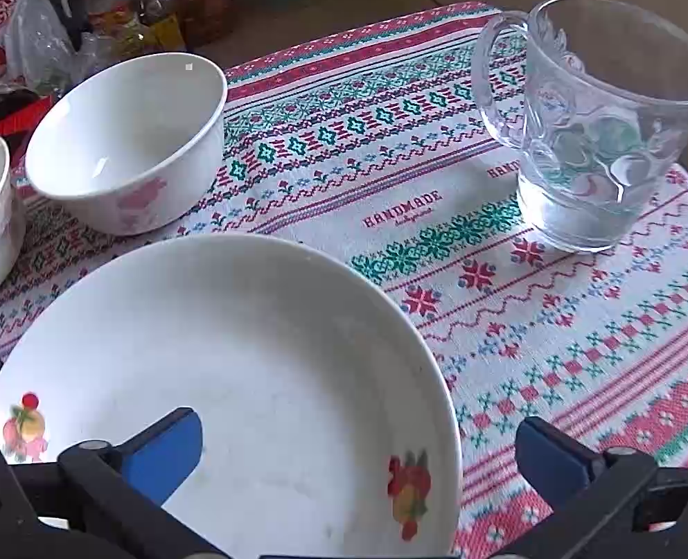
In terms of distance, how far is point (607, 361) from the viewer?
0.193 m

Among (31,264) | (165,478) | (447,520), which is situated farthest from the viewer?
(31,264)

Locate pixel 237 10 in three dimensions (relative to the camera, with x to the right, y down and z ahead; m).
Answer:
(-0.321, -0.802, 1.371)

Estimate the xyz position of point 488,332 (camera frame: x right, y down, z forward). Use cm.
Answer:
(6.0, 2.2, 20.8)

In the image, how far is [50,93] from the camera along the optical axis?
978 millimetres

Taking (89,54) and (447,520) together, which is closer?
(447,520)

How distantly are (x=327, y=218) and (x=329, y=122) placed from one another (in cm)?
7.3

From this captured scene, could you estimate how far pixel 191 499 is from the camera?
0.179 metres

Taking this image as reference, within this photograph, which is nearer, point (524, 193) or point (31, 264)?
point (524, 193)

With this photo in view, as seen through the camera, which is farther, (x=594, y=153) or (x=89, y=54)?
(x=89, y=54)

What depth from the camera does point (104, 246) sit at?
0.830ft

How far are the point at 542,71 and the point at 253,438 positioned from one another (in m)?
0.176

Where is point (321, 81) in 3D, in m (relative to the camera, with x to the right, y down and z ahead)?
(-0.015, -0.127, 0.313)

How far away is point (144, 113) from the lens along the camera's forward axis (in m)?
0.268

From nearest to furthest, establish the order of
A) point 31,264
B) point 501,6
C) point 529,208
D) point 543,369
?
point 543,369 < point 529,208 < point 31,264 < point 501,6

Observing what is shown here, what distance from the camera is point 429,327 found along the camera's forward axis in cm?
21.2

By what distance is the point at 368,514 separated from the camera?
0.166 m

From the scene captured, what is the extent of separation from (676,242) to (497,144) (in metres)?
0.111

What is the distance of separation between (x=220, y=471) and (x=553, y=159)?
18.0cm

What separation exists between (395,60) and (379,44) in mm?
24

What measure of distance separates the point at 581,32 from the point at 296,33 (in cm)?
131.6

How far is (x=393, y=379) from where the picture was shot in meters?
0.178

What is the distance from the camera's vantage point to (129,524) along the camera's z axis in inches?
2.49
